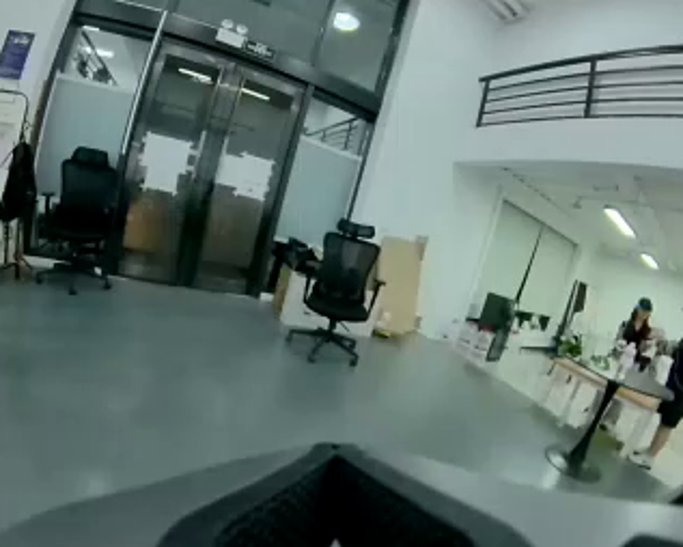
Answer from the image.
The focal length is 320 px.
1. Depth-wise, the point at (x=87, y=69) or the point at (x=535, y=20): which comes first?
The point at (x=87, y=69).
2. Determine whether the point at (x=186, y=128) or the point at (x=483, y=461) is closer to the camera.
The point at (x=483, y=461).
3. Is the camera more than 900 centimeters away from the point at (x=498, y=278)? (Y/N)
N.
